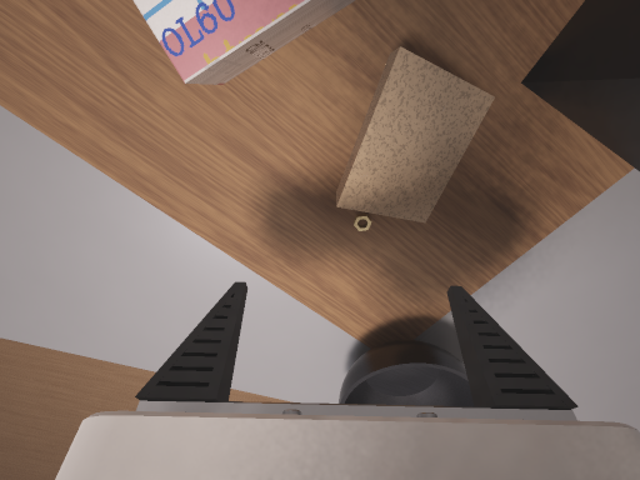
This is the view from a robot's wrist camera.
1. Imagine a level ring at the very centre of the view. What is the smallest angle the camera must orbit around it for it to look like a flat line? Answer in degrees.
64
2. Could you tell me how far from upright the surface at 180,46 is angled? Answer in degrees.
90
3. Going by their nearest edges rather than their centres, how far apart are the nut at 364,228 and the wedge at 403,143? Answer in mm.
7
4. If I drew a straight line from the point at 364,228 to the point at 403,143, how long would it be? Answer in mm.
57
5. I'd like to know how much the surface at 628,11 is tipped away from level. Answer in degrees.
90
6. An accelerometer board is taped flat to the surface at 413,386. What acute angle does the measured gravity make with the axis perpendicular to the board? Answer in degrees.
1
